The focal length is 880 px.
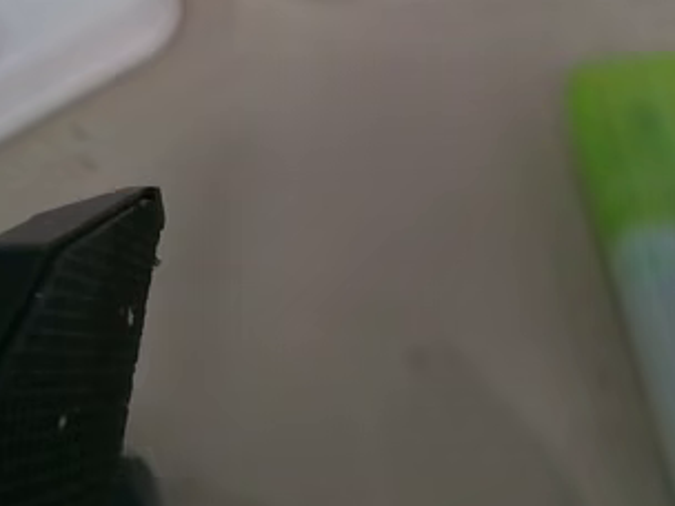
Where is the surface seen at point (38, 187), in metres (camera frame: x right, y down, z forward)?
(-0.051, -0.012, 0.153)

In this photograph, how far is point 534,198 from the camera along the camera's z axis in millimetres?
143

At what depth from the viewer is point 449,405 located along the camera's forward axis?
126 mm

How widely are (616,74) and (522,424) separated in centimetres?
6.7

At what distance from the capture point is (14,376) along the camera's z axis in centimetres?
6.6

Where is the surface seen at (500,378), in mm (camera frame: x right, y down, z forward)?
(24, 18, 128)

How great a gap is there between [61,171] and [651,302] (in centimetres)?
10.1

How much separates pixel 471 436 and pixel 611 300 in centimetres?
3.2

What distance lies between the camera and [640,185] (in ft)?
0.463

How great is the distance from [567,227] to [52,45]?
95 millimetres

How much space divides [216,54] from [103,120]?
25 millimetres

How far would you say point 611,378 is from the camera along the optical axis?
12.9 cm

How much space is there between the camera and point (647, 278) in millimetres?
134

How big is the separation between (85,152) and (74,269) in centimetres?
8.4

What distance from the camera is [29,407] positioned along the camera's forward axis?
0.224 ft

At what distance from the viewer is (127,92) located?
0.163 meters

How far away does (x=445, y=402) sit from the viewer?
0.413 ft

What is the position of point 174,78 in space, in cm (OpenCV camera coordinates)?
(-3.0, -3.3, 16.4)
